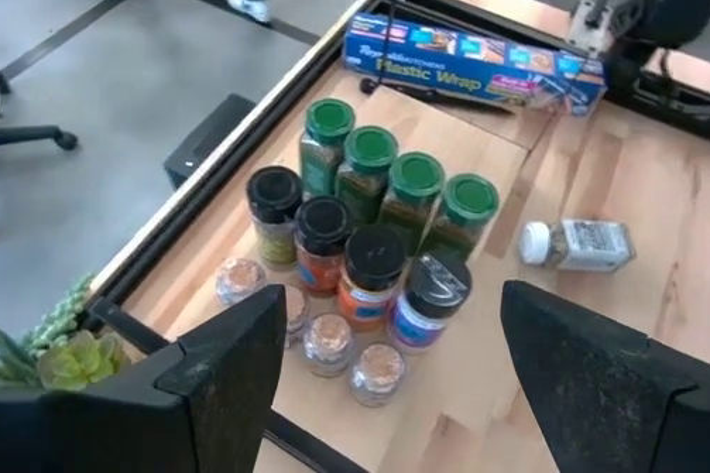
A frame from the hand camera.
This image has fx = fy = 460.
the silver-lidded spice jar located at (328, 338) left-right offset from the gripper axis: left by 1.0 in
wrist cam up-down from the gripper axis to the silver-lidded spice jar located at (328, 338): down by 5.6 in
